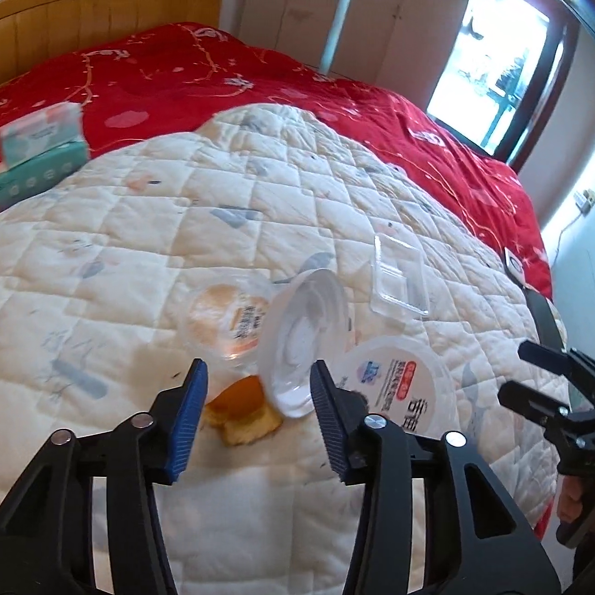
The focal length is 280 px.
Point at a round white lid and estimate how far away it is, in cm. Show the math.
Position in the image: (306, 319)
Opposite edges: (269, 401), (335, 274)
Apparent span = sqrt((335 - 269)**2 + (401 - 274)**2) = 143 px
True span ~ 9.0 cm
Distance from the camera = focal length * true span / apparent span = 280 * 9.0 / 143 = 17.6 cm
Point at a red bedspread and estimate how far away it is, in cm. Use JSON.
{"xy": [164, 79], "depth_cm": 69.1}
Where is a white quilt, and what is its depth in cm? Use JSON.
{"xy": [55, 300], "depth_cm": 18.0}
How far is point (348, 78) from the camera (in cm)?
134.9
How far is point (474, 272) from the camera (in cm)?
32.0
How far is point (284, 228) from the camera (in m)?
0.280
